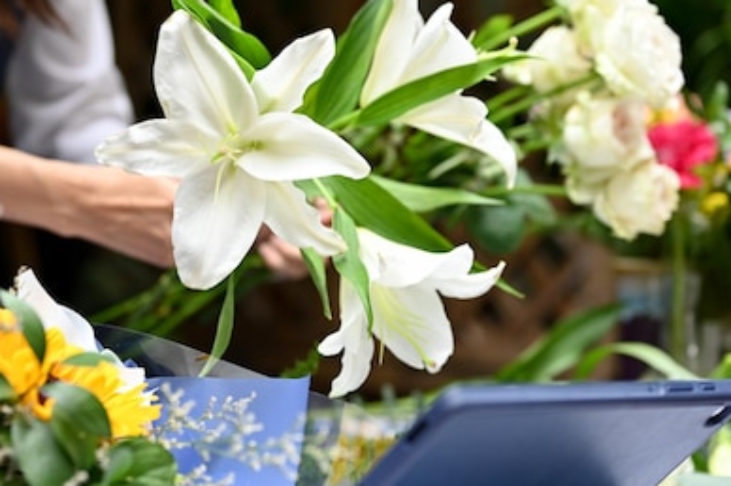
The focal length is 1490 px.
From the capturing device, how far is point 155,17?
13.0 feet

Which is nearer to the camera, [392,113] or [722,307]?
[392,113]

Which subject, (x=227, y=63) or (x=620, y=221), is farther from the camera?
(x=620, y=221)

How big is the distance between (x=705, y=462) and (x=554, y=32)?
32cm

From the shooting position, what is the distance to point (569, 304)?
352 centimetres

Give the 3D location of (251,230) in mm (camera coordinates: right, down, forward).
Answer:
(-52, -6, 681)

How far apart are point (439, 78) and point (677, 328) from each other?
0.69 meters

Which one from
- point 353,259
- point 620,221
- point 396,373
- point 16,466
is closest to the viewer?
point 16,466

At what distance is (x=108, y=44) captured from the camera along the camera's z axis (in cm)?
137

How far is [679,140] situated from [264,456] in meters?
0.67

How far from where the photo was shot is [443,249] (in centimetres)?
77

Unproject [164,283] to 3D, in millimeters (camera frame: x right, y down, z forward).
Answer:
(-167, 34, 1231)

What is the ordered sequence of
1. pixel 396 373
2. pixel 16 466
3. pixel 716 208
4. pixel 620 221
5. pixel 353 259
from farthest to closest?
1. pixel 396 373
2. pixel 716 208
3. pixel 620 221
4. pixel 353 259
5. pixel 16 466

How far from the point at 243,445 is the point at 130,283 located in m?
3.09

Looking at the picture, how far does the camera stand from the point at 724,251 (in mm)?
1425

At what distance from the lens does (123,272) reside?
12.3 ft

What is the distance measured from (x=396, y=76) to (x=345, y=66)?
3 centimetres

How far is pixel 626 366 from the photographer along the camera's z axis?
5.01ft

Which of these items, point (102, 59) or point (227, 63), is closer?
point (227, 63)

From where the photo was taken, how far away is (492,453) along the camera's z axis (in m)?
0.58

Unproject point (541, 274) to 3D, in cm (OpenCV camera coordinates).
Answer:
(42, 7, 355)

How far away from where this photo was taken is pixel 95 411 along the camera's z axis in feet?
1.88

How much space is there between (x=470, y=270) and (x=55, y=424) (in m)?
0.25
